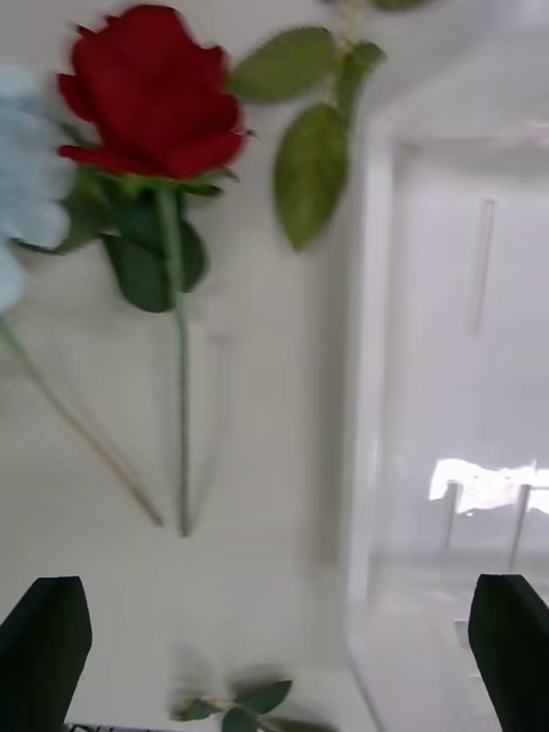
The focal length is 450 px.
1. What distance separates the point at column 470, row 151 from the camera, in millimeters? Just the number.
229
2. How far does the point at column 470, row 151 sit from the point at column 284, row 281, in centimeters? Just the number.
11.7
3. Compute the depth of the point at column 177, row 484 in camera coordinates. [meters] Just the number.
0.313
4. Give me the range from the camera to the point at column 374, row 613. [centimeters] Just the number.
33.7
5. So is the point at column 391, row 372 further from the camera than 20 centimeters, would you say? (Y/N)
Y
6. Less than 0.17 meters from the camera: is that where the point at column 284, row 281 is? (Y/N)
N
